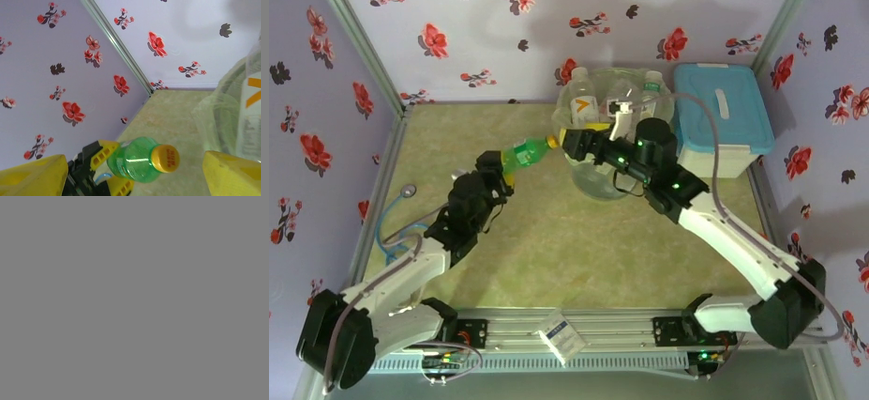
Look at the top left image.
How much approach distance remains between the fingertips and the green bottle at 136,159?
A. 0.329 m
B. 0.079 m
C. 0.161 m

B

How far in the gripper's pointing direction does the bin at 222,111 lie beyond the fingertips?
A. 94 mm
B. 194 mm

A

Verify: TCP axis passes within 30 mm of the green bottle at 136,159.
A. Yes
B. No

B

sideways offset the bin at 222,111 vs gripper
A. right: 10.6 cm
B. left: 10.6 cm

A

